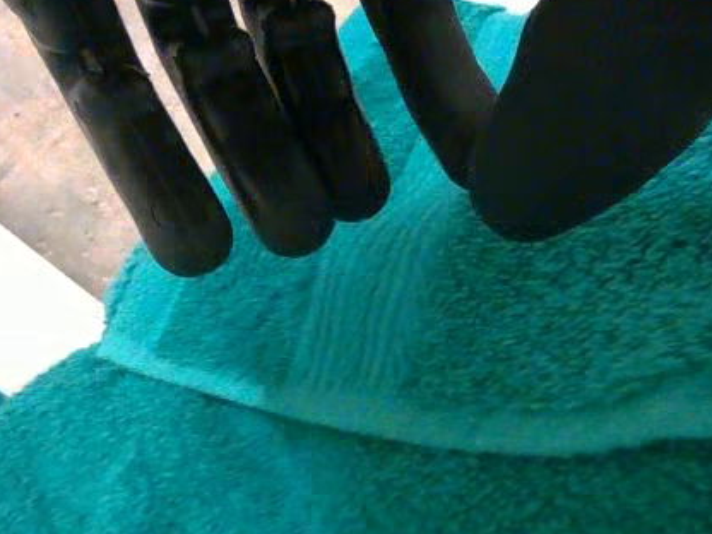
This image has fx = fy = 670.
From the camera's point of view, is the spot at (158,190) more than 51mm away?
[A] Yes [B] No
[A]
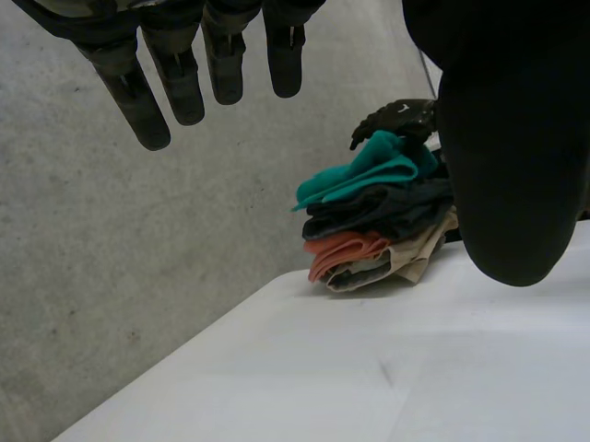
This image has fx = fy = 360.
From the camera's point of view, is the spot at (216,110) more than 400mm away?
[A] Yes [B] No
[A]
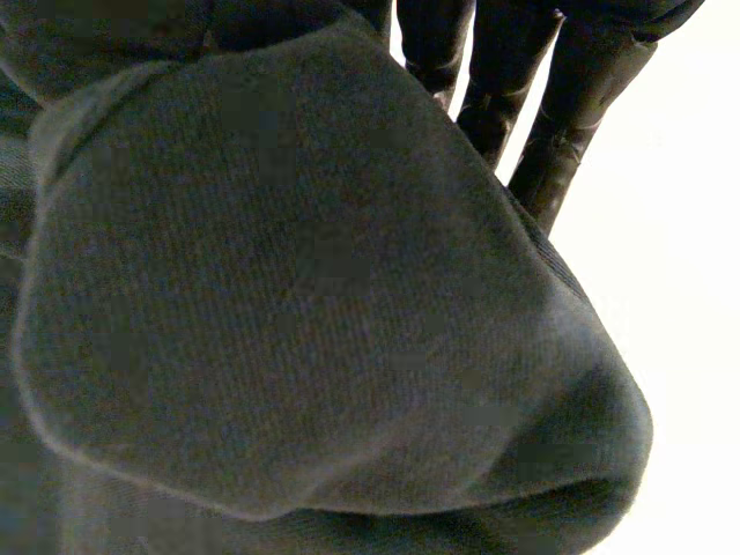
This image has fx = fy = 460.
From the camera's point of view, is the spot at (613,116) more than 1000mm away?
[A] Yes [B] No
[B]
